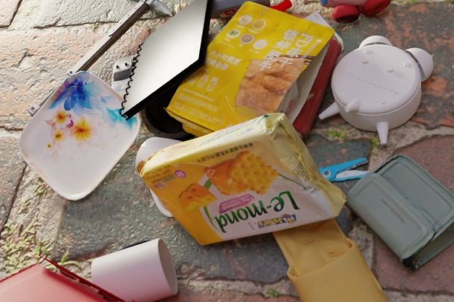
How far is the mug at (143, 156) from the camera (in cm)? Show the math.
Edges: (173, 139), (164, 216)
Real size: about 11.6 cm
Size in pixels = sqrt((173 - 164)^2 + (216 - 139)^2) = 78 px
Focal length: about 680 px
Distance from the camera = focal length * real size / size in pixels = 680 * 11.6 / 78 = 101.1 cm
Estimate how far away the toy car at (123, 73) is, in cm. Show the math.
Edges: (126, 56), (120, 95)
Real size: about 6.8 cm
Size in pixels = sqrt((126 - 120)^2 + (95 - 56)^2) = 39 px
Distance from the camera = focal length * real size / size in pixels = 680 * 6.8 / 39 = 118.6 cm
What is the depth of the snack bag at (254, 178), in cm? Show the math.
Edges: (139, 170), (345, 201)
Real size: about 27.1 cm
Size in pixels = sqrt((345 - 139)^2 + (201 - 170)^2) = 208 px
Distance from the camera = focal length * real size / size in pixels = 680 * 27.1 / 208 = 88.6 cm
